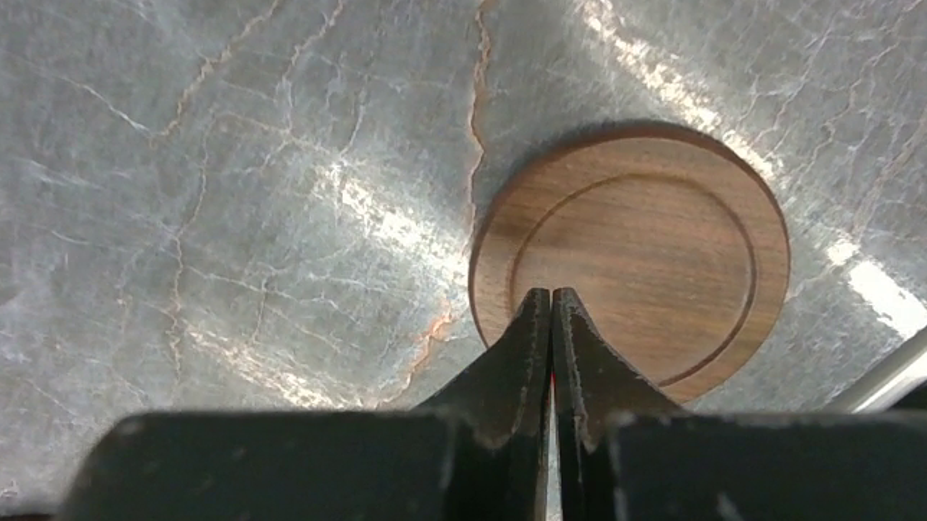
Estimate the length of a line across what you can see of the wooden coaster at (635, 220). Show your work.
Actual span ≈ 8.7 cm
Opposite edges: (493, 208), (783, 295)
Span in pixels = sqrt((783 - 493)^2 + (295 - 208)^2) = 303 px
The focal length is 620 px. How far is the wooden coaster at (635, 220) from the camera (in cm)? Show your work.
Distance = focal length * actual span / span in pixels = 620 * 8.7 / 303 = 17.8 cm
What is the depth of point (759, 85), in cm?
15.9
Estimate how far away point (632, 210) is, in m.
0.16
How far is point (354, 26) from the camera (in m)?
0.15
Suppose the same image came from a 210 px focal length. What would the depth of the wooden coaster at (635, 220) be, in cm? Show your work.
Distance = focal length * actual span / span in pixels = 210 * 8.7 / 303 = 6.0 cm
